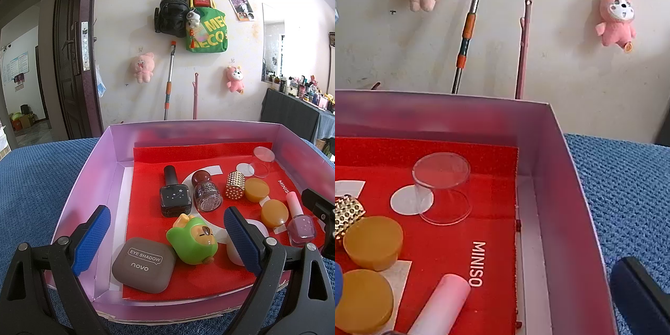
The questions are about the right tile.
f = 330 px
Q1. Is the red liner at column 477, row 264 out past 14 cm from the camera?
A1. yep

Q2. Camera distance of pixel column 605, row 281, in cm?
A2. approx. 11.2 cm

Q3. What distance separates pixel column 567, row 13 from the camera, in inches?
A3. approx. 47.0 in

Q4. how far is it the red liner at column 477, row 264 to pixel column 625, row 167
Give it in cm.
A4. approx. 20.2 cm

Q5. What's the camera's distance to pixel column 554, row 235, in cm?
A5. approx. 19.1 cm

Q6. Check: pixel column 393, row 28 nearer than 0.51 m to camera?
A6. nope

